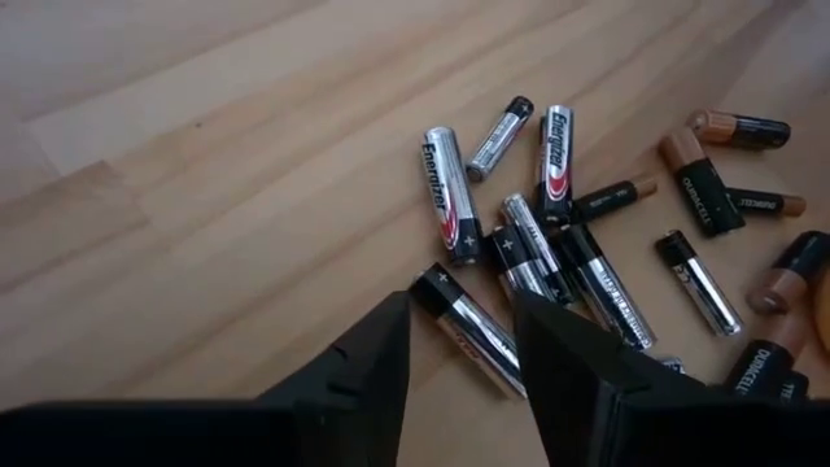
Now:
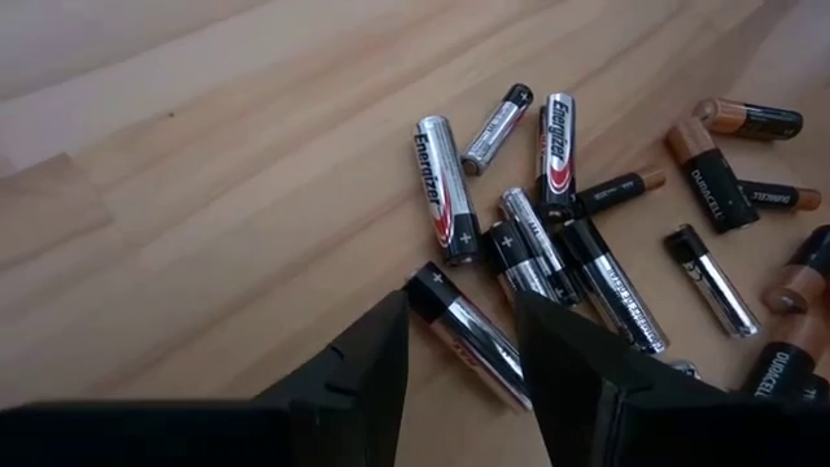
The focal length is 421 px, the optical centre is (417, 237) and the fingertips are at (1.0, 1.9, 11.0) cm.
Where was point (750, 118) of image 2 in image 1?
[740, 129]
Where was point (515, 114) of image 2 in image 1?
[516, 125]
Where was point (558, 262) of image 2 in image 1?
[555, 264]
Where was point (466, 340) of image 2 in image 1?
[468, 334]
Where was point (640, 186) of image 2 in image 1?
[633, 193]
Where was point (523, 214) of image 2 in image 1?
[523, 219]
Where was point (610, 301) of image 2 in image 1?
[602, 300]
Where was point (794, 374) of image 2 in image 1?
[773, 369]
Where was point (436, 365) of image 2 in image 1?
[441, 357]
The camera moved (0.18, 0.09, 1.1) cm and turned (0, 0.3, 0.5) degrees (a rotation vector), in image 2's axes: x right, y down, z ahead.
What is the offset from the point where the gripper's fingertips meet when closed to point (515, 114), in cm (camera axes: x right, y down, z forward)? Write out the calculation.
Match in image 1: (516, 125)
Lens distortion: small
Corrected for the turn = (516, 125) rotated by (0, -0.3, -0.5) degrees = (513, 124)
Shift in y = 124 - 114 = 10 px
Pixels from centre = 124 - 237 = -113 px
Depth = (focal length × move down - pixels from centre × move ahead) / shift = (421 × 0.09 - (-113) × 1.1) / 10 = (37.89 - (-124.3)) / 10 = 162.19 / 10 = 16.2 cm
Right of the camera = (x - centre x) × depth / focal length = (515 - 417) × 16.2 / 421 = 3.8 cm
Down from the camera = (y - centre y) × depth / focal length = (114 - 237) × 16.2 / 421 = -4.7 cm
Offset = (right, down, depth) - fingertips = (3.8, -4.7, 16.2) - (1.0, 1.9, 11.0) = (2.8, -6.6, 5.2) cm
Between the fingers? no
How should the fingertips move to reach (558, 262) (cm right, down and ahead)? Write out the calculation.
Match in image 1: (555, 264)
Lens distortion: small
Corrected for the turn = (555, 264) rotated by (0, -0.3, -0.5) degrees = (553, 263)
Shift in x = 553 - 558 = -5 px, too small to triangulate
Depth by eye ≈ 13.5 cm
Right of the camera = (x - centre x) × depth / focal length = (558 - 417) × 13.5 / 421 = 4.5 cm
Down from the camera = (y - centre y) × depth / focal length = (262 - 237) × 13.5 / 421 = 0.8 cm
Offset = (right, down, depth) - fingertips = (4.5, 0.8, 13.5) - (1.0, 1.9, 11.0) = (3.5, -1.1, 2.5) cm
Between the fingers? no
